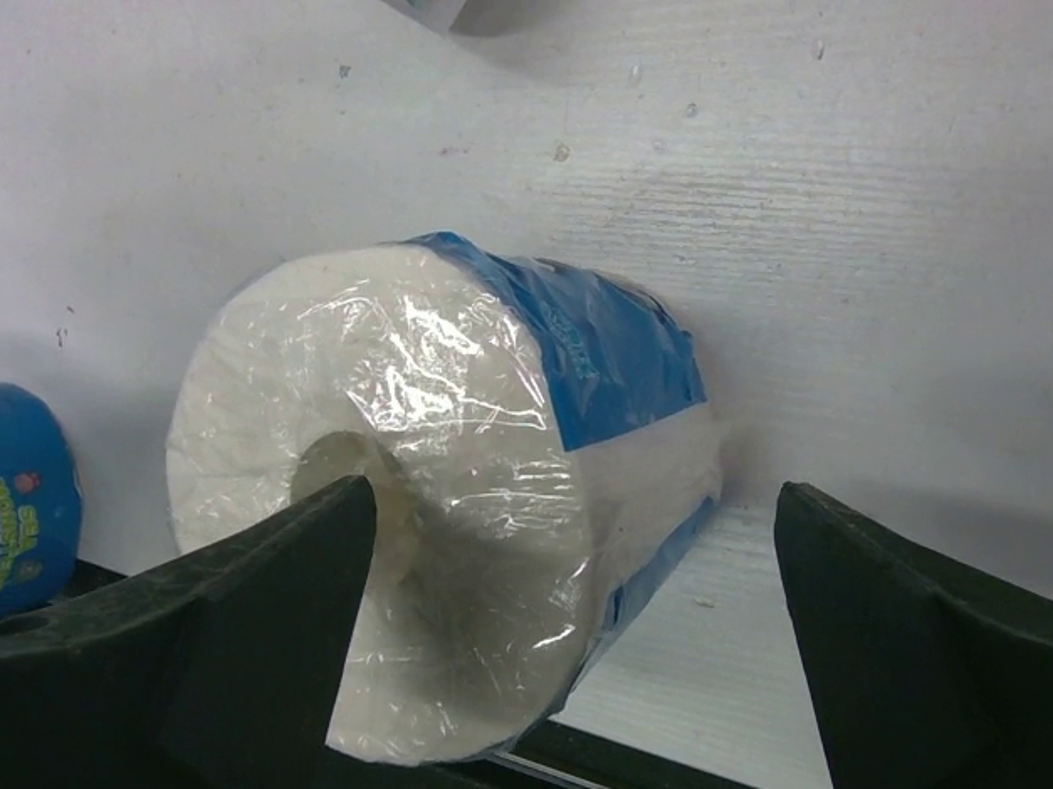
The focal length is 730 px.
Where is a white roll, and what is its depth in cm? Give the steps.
Location: (437, 368)
Endpoints: (295, 260), (596, 653)
Apparent size = sqrt((596 - 295)^2 + (653 - 260)^2) = 495 px
True size: about 9.7 cm
Depth = focal length * true size / apparent size = 730 * 9.7 / 495 = 14.3 cm
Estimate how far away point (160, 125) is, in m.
0.30
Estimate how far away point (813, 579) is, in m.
0.12
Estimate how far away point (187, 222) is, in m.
0.30
